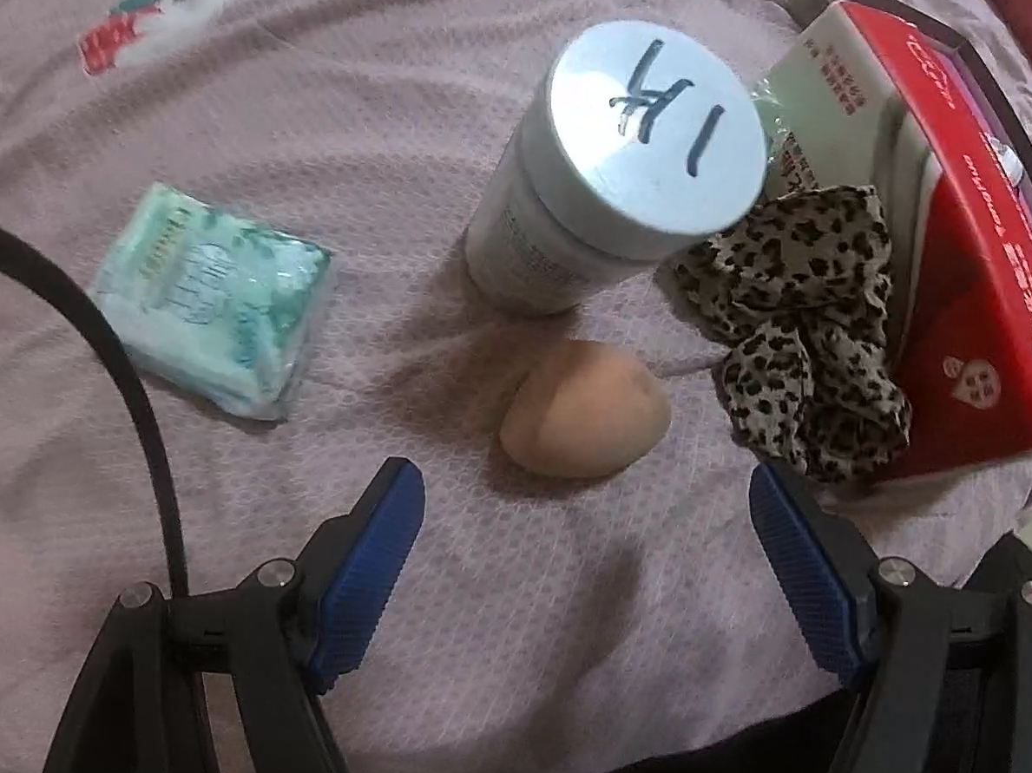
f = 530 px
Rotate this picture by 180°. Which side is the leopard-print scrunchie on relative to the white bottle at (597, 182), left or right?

Left.

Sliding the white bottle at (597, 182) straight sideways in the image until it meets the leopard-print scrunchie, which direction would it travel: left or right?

Right.

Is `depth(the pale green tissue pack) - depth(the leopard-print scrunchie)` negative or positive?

Negative.

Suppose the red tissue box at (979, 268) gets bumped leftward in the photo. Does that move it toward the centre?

Yes.

